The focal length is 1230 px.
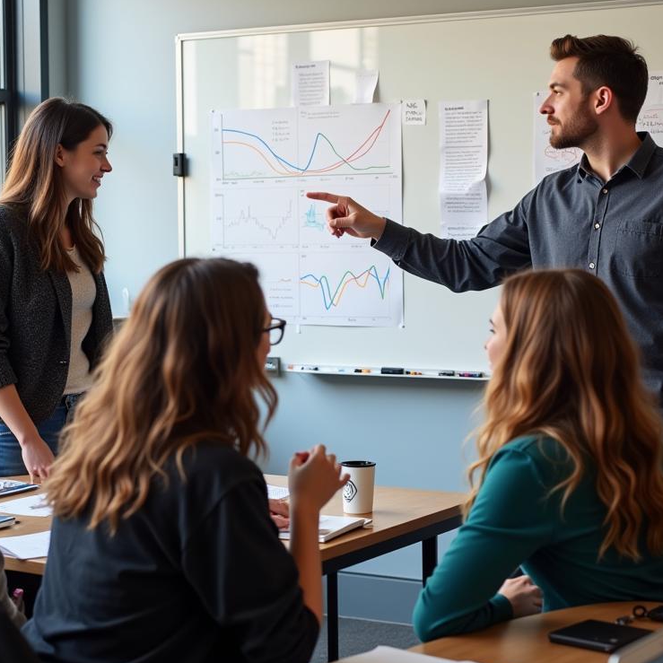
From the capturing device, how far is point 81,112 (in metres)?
3.14

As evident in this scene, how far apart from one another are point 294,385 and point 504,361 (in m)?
2.62

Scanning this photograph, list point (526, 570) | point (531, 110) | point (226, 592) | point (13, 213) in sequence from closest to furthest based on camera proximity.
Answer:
1. point (226, 592)
2. point (526, 570)
3. point (13, 213)
4. point (531, 110)

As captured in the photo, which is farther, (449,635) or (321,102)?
(321,102)

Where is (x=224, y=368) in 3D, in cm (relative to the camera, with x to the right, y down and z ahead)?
(-14, 5, 165)

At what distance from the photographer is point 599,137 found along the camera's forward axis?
10.0 feet

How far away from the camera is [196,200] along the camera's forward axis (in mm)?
4619

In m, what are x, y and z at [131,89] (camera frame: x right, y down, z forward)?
(-0.78, -0.94, 4.78)

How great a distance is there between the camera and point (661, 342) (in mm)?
2886

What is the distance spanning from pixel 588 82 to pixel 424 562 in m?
1.26

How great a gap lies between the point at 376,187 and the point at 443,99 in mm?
378

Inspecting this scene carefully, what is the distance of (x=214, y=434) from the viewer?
1639 mm

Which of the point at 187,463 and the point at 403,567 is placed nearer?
the point at 187,463

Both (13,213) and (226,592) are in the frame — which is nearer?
(226,592)

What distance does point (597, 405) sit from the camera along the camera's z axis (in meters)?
1.82

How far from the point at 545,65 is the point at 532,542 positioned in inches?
97.8

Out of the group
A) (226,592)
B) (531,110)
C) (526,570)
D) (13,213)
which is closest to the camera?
(226,592)

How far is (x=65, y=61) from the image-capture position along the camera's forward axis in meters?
4.94

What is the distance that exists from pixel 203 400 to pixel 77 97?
3.54 metres

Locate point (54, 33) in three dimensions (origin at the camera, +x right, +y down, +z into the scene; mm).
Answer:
(-1103, -1185, 4911)

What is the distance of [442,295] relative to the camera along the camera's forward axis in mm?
4191

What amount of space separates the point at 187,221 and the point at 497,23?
54.4 inches

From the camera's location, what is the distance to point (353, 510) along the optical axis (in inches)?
101
